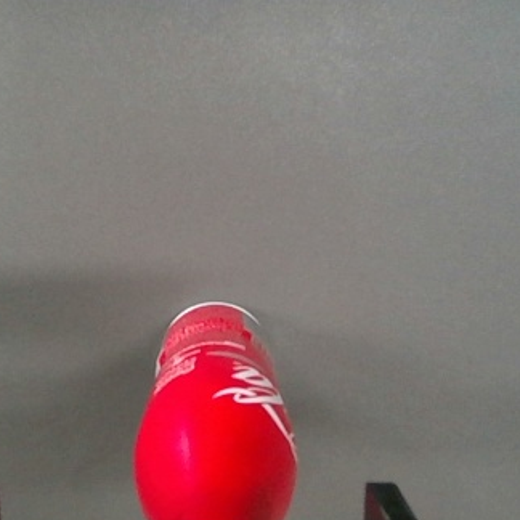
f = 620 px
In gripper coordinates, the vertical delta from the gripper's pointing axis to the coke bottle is 0.8 cm up.
